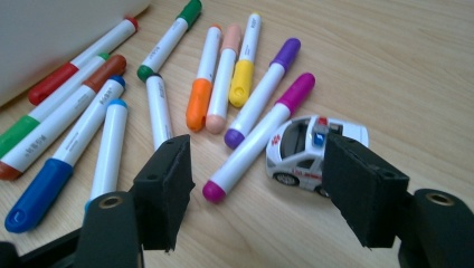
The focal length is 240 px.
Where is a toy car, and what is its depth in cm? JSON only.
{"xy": [313, 149], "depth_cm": 13.8}
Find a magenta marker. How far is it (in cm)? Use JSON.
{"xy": [259, 136], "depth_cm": 17.4}
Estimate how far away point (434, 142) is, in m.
0.183
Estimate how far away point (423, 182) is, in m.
0.165
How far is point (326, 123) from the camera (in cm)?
14.3
